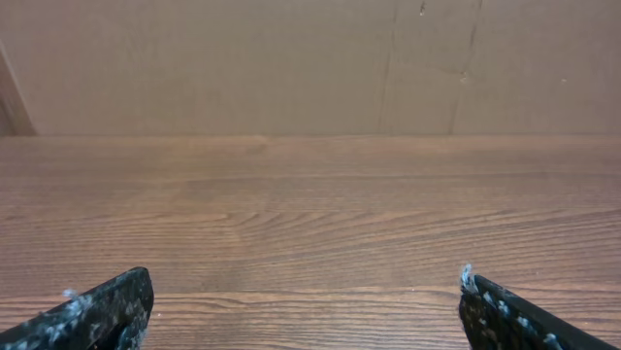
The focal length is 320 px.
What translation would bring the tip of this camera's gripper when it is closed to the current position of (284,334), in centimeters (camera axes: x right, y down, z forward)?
(-2.2, 9.8, 16.5)

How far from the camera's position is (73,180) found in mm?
465

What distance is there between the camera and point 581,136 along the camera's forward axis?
2.057 ft

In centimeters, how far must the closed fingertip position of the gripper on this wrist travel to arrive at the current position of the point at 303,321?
19.8

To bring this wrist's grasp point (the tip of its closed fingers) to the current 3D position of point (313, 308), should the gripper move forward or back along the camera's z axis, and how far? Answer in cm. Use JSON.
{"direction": "forward", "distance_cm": 18.6}

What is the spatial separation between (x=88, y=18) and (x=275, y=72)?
312 mm

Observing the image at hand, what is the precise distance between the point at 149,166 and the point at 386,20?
17.98 inches

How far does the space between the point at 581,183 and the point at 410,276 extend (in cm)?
35.8

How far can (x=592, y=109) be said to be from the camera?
618 mm

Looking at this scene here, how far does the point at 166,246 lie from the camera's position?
0.347 metres

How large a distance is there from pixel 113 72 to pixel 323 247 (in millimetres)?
491

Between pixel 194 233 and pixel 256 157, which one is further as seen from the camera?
pixel 256 157

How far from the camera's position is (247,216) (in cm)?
39.7

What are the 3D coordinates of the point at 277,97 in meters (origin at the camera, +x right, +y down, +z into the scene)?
(-0.065, -0.144, 0.583)

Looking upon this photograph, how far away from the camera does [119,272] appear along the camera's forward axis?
315 millimetres

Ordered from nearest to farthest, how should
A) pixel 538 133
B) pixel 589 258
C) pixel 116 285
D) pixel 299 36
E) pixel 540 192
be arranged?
pixel 116 285, pixel 589 258, pixel 540 192, pixel 299 36, pixel 538 133

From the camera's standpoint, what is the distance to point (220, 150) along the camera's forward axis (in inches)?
21.93

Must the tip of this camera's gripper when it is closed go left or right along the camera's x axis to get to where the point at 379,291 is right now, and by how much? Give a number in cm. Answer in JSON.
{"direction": "right", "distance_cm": 6.5}

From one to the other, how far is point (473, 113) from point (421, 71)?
0.466 feet

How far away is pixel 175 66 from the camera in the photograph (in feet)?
1.804

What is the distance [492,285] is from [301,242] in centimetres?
28.3

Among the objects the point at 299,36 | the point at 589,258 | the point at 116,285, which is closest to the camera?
the point at 116,285

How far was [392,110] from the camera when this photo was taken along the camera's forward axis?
60.5 cm

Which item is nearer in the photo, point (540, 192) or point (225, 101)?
point (540, 192)

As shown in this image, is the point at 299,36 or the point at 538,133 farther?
the point at 538,133

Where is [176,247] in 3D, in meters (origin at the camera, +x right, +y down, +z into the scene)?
(-0.150, 0.079, 0.347)

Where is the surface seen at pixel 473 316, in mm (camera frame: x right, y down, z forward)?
(46, 40, 89)
